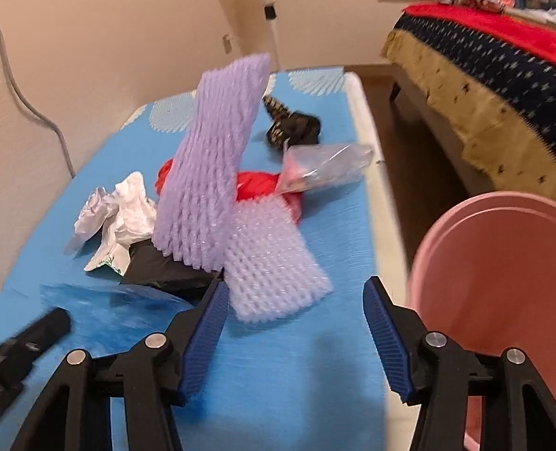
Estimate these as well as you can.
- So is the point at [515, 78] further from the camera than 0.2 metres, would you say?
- Yes.
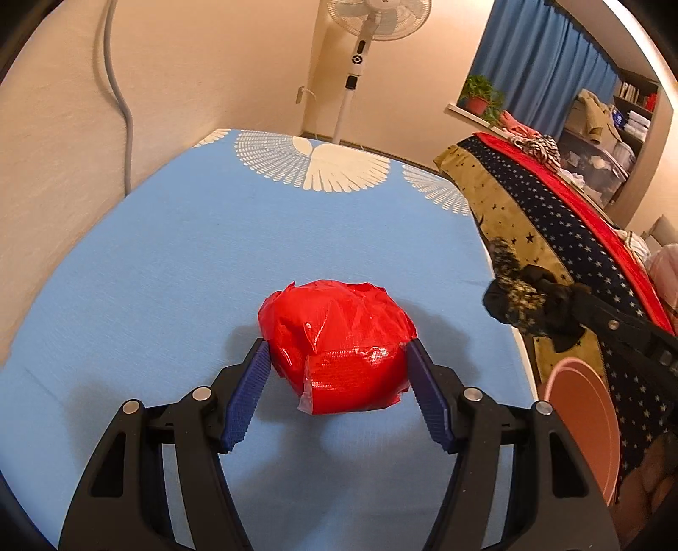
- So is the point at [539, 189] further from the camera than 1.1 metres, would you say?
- No.
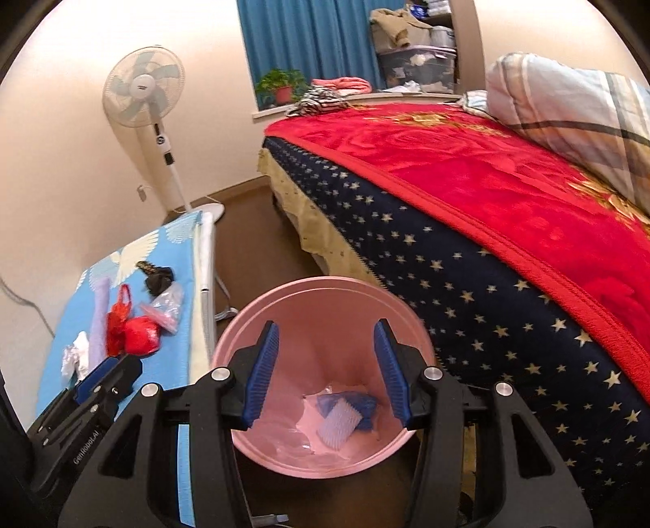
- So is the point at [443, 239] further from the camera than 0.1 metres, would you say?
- Yes.
